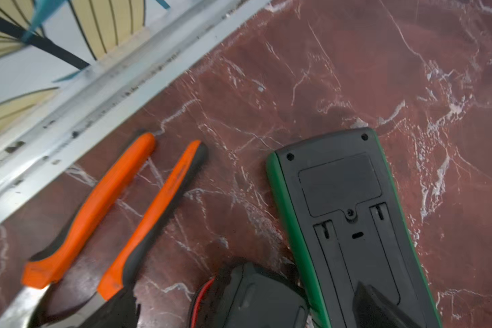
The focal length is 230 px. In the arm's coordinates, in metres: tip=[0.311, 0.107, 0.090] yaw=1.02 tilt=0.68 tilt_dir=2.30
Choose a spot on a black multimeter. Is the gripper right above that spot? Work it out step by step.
Black multimeter: pixel (249, 315)
Where the gripper would land: (231, 269)
Gap right in the picture: about 0.011 m
Gap up in the picture: about -0.023 m
Picture right, in the arm's axes = (cos(yaw), sin(yaw)) = (cos(1.02), sin(1.02)) = (0.523, 0.852)
Picture up, in the arm's axes = (-sin(yaw), cos(yaw)) = (-0.852, 0.523)
Move = gap right * picture right + gap up * picture up = 0.011 * (0.523, 0.852) + (-0.023) * (-0.852, 0.523) = (0.025, -0.003) m
New position = tip + move = (0.311, 0.107) + (0.025, -0.003) = (0.336, 0.104) m
Distance to move = sqrt(0.025^2 + (-0.003)^2) = 0.025 m
Lined up (within 0.02 m)? 0.025 >= 0.02, so no
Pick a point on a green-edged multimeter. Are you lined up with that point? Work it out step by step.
Green-edged multimeter: pixel (343, 227)
Where the gripper would land: (231, 269)
Gap right in the picture: about 0.077 m
Gap up in the picture: about 0.022 m
Picture right, in the arm's axes = (cos(yaw), sin(yaw)) = (cos(1.02), sin(1.02)) = (0.523, 0.852)
Picture up, in the arm's axes = (-sin(yaw), cos(yaw)) = (-0.852, 0.523)
Move = gap right * picture right + gap up * picture up = 0.077 * (0.523, 0.852) + 0.022 * (-0.852, 0.523) = (0.022, 0.077) m
New position = tip + move = (0.311, 0.107) + (0.022, 0.077) = (0.333, 0.184) m
Distance to move = sqrt(0.022^2 + 0.077^2) = 0.080 m
Lined up (within 0.02 m)? 0.080 >= 0.02, so no
